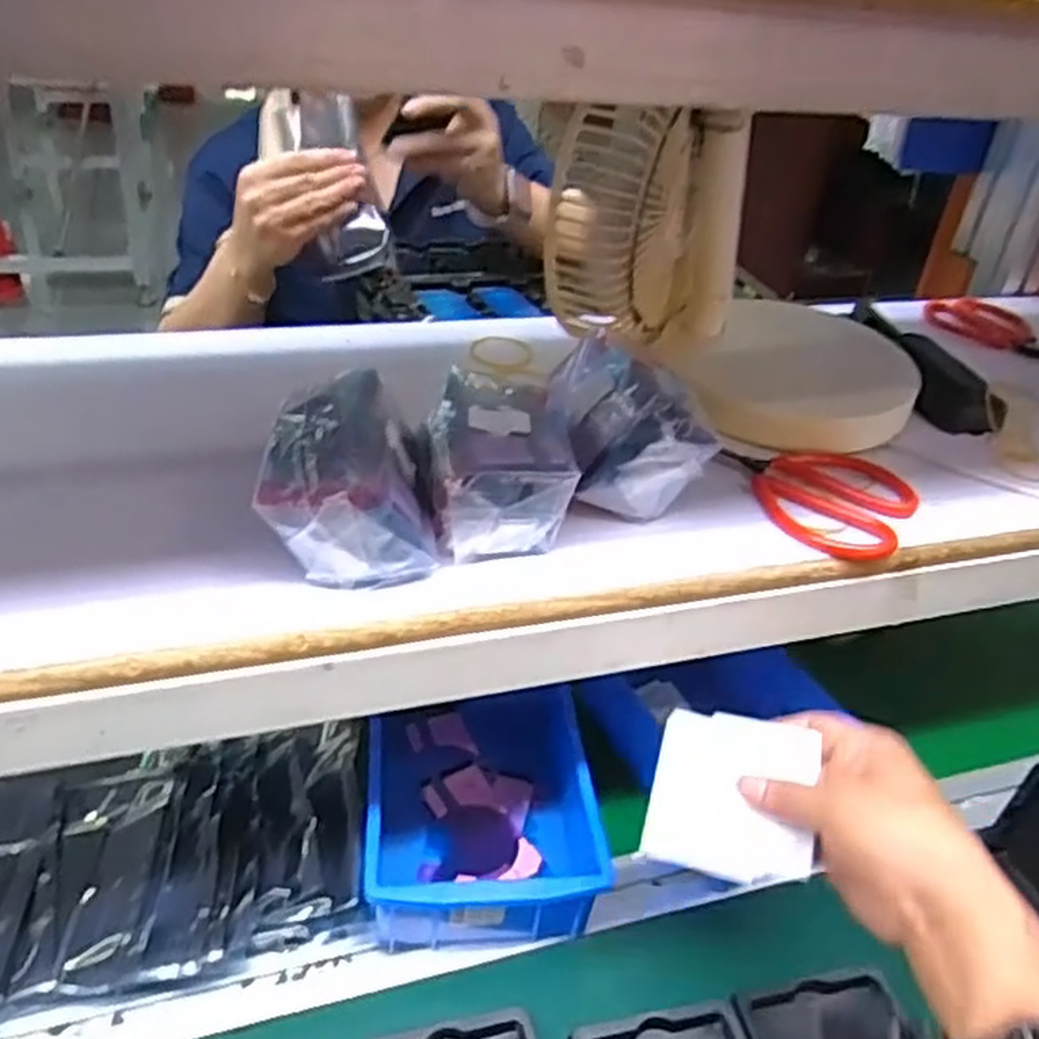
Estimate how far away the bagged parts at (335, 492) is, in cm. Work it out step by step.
Edges: (338, 375), (397, 585)
True size: about 10.2 cm
Size in the image = sqrt((397 - 338)^2 + (585 - 375)^2) = 218 px
Focal length: about 910 px
Depth = focal length * true size / size in the image = 910 * 10.2 / 218 = 42.6 cm
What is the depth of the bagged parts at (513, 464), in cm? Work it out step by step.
Edges: (456, 366), (456, 563)
True size: about 9.9 cm
Size in the image = 563 - 366 = 197 px
Depth = focal length * true size / size in the image = 910 * 9.9 / 197 = 45.7 cm
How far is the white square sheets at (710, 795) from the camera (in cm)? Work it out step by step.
Edges: (640, 842), (815, 842)
True size: about 8.8 cm
Size in the image = 815 - 640 = 175 px
Depth = focal length * true size / size in the image = 910 * 8.8 / 175 = 45.8 cm
